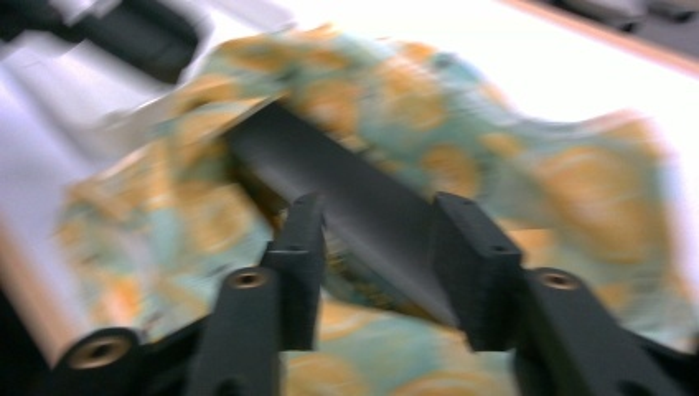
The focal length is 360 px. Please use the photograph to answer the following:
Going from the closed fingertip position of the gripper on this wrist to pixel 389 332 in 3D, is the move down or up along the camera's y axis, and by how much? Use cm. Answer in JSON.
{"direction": "down", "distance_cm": 4.8}

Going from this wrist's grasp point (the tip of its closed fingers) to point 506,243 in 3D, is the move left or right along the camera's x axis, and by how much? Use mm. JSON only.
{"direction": "right", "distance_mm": 25}

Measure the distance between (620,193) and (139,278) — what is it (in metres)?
0.25

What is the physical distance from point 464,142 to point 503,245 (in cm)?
13.2

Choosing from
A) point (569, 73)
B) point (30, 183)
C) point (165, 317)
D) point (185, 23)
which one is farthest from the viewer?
point (569, 73)

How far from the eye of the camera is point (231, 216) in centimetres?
20.7

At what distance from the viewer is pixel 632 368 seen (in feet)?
0.16

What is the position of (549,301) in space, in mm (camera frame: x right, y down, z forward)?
(35, 18, 62)

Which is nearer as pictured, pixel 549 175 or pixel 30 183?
pixel 549 175

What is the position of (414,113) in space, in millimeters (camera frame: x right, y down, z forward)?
(38, -49, 209)

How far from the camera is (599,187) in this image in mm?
159

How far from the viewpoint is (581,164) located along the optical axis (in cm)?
16.3

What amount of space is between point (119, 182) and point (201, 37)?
123 mm

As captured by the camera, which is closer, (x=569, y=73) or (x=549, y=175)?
(x=549, y=175)

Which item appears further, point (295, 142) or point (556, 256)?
point (295, 142)

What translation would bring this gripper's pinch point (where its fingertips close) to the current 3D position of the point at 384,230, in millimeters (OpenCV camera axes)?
(8, 9, 58)

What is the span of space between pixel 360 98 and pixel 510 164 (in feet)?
0.32

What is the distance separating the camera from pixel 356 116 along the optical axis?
23.1cm

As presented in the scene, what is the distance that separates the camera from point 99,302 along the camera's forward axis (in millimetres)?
200

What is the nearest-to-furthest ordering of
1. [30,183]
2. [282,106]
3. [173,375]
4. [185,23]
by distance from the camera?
[173,375]
[185,23]
[282,106]
[30,183]

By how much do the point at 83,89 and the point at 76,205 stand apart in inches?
4.93

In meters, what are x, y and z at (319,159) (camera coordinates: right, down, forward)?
(-0.016, -0.021, 0.194)

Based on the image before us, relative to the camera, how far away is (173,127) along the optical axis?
20.5 centimetres

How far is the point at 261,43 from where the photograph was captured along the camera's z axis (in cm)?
23.1

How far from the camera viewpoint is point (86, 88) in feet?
0.99

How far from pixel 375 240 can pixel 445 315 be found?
0.147ft

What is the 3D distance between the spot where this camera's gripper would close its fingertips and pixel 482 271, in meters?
0.04
